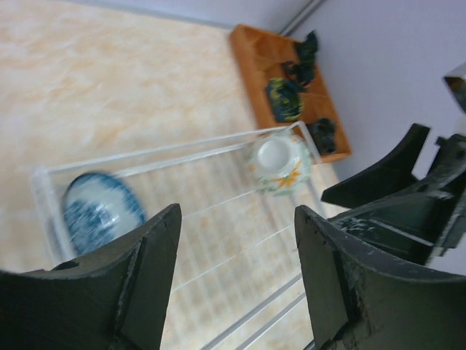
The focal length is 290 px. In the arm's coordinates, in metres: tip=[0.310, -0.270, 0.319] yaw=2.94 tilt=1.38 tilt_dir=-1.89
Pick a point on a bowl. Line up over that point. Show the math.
Bowl: pixel (103, 209)
Where the gripper would land: (115, 277)
Offset right in the image ≈ -0.040 m
Offset up in the image ≈ 0.068 m
Image right, in the arm's axes = (cos(yaw), sin(yaw)) = (cos(2.94), sin(2.94)) = (-0.980, 0.200)
Image up, in the arm's axes = (-sin(yaw), cos(yaw)) = (-0.200, -0.980)
Move = offset right × image right + offset up × image up = -0.040 × (-0.980, 0.200) + 0.068 × (-0.200, -0.980) = (0.026, -0.075) m
Goal = tip + move = (0.310, -0.270) + (0.026, -0.075) = (0.336, -0.345) m
Length of the move = √(0.026² + (-0.075)²) = 0.079 m
Lined up before the move (within 0.02 m)? 0.079 ≥ 0.02, so no
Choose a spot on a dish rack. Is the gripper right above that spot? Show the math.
Dish rack: pixel (238, 288)
Where the gripper would land: (115, 277)
Offset right in the image ≈ 0.200 m
Offset up in the image ≈ -0.001 m
Image right, in the arm's axes = (cos(yaw), sin(yaw)) = (cos(2.94), sin(2.94)) = (-0.980, 0.200)
Image up, in the arm's axes = (-sin(yaw), cos(yaw)) = (-0.200, -0.980)
Move = offset right × image right + offset up × image up = 0.200 × (-0.980, 0.200) + (-0.001) × (-0.200, -0.980) = (-0.196, 0.041) m
Goal = tip + move = (0.310, -0.270) + (-0.196, 0.041) = (0.114, -0.229) m
Length of the move = √((-0.196)² + 0.041²) = 0.200 m
Lined up (within 0.02 m)? 0.200 ≥ 0.02, so no
